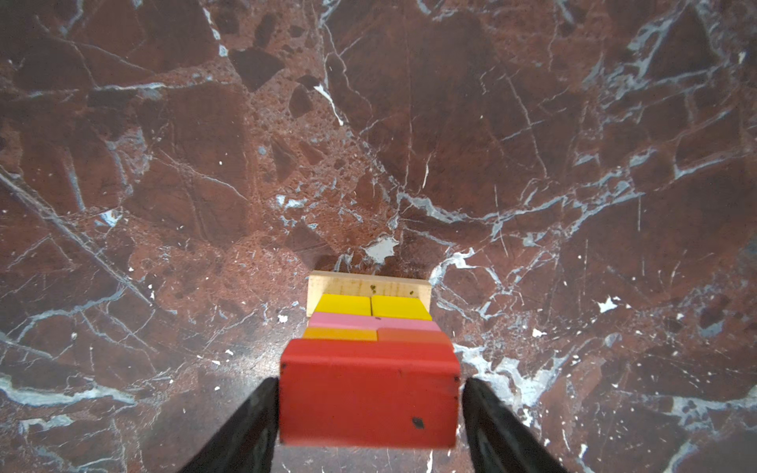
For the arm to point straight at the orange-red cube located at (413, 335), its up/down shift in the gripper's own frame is 7mm up.
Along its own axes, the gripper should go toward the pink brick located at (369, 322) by 1mm right and 3mm up.
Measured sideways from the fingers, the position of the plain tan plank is 4mm left.
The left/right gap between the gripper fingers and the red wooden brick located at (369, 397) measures 1mm right.
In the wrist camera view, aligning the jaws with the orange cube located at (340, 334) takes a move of 10mm left and 9mm up.
